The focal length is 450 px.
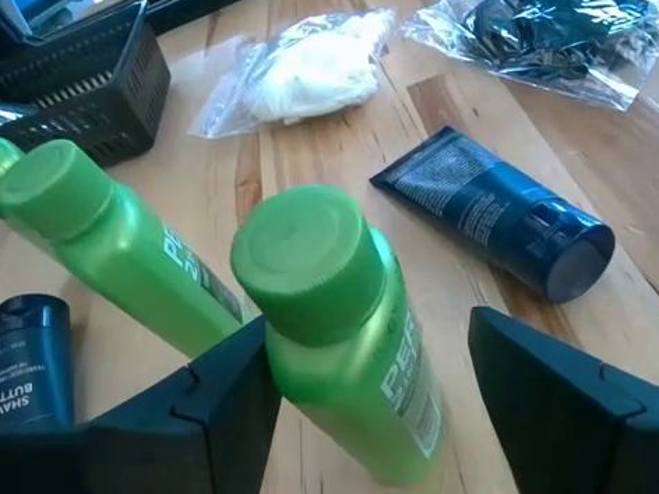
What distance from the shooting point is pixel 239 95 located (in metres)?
0.276

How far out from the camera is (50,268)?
25.3 cm

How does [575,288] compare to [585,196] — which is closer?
[575,288]

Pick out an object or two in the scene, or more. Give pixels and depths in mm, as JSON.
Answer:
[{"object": "mid-table bottle", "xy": [348, 342], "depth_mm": 74}]

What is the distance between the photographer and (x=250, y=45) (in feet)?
1.111

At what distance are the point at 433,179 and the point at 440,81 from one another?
85mm

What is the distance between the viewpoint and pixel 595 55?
0.658 feet

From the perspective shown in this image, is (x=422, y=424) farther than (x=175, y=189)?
No

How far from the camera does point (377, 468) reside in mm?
114

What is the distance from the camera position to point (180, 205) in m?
0.248

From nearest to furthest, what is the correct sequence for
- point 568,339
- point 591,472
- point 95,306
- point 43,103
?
point 591,472 < point 568,339 < point 95,306 < point 43,103

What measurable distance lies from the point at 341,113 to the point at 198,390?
0.207 metres

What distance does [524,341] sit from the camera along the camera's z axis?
8.3cm

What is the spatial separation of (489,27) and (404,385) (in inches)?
8.42

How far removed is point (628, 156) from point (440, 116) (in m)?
0.085

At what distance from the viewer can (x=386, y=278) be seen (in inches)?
2.96

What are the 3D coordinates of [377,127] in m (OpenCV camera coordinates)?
(0.025, -0.061, 0.232)

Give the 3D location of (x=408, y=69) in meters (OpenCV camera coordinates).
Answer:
(0.045, -0.101, 0.254)
